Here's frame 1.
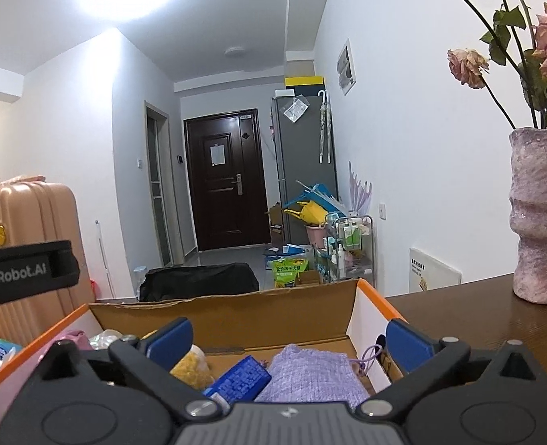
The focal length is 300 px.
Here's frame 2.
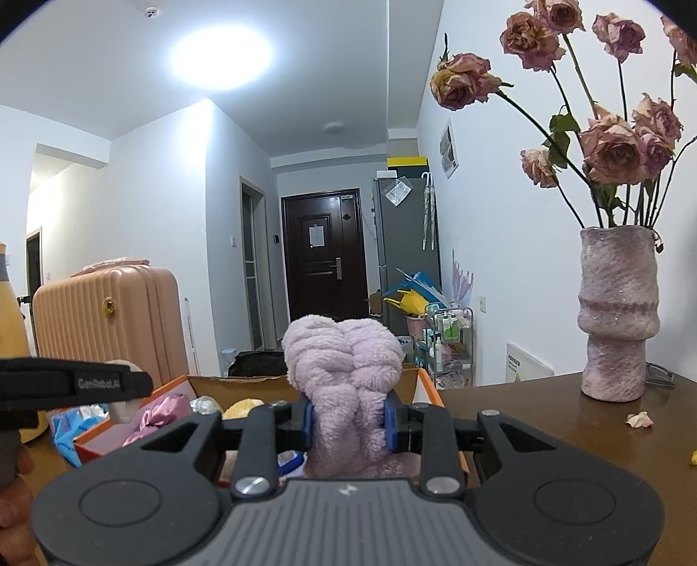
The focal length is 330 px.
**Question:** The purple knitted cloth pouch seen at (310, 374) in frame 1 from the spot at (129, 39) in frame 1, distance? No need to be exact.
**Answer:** 3.5 m

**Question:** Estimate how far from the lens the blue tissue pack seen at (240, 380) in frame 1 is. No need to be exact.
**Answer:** 0.2 m

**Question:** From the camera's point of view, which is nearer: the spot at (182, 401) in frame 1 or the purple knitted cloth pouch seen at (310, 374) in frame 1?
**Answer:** The spot at (182, 401) in frame 1

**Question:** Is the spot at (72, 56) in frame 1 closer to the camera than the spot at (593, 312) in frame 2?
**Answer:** No

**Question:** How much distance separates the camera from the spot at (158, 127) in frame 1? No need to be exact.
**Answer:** 3.7 m

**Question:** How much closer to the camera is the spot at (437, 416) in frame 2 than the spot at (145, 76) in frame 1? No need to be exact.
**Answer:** 3.0 m

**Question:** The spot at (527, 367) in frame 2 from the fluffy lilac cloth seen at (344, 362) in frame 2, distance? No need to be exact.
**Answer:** 1.2 m

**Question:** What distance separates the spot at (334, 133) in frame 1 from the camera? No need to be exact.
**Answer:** 2.7 m

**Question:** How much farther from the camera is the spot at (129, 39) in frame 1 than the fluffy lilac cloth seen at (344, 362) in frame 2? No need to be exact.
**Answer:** 2.4 m

